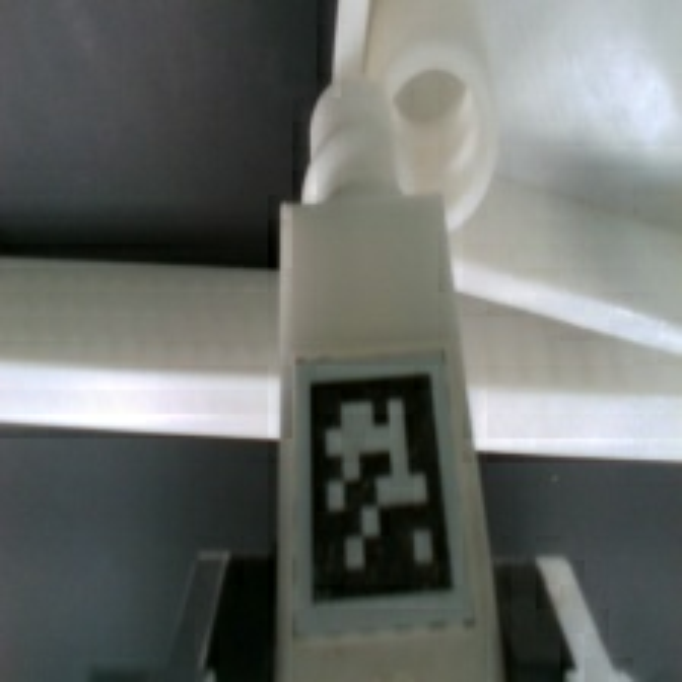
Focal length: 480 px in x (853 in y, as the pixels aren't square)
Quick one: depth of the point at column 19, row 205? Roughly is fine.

7 in

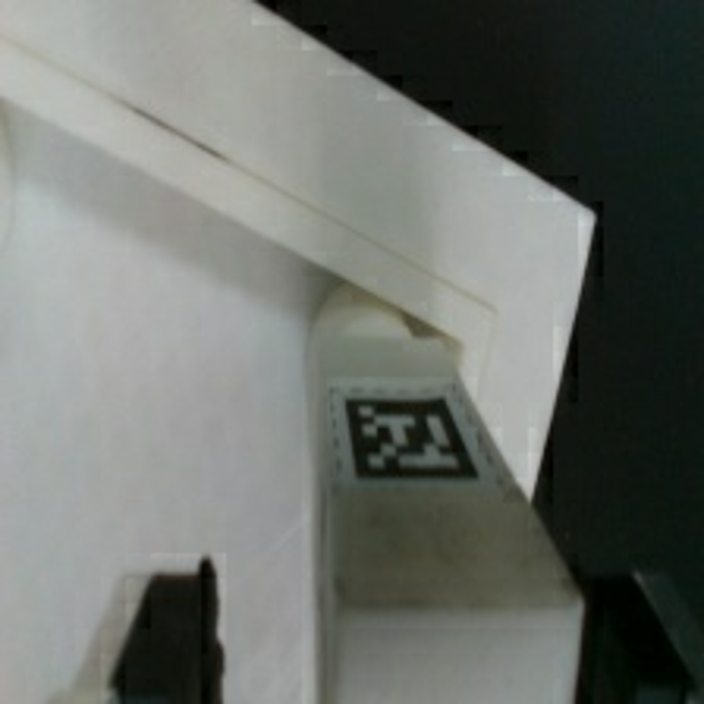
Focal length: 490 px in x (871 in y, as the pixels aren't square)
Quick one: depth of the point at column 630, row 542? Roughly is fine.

7 in

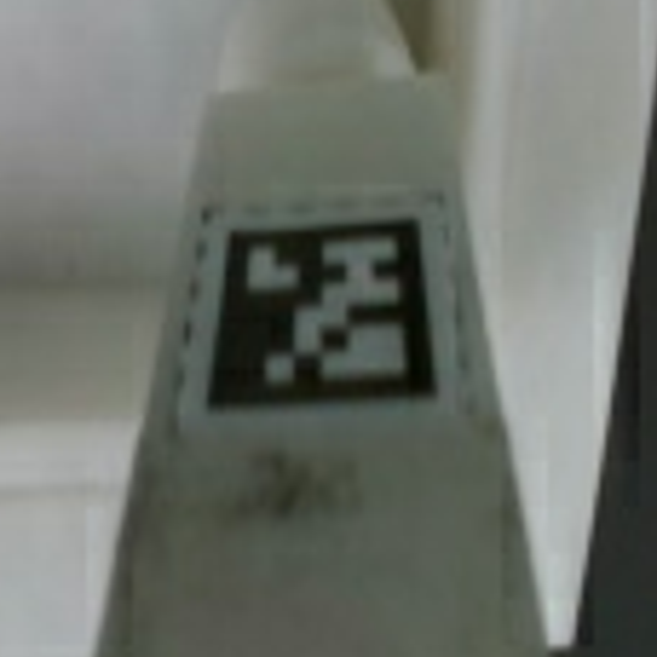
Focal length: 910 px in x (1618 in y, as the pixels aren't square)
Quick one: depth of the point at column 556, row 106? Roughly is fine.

5 in

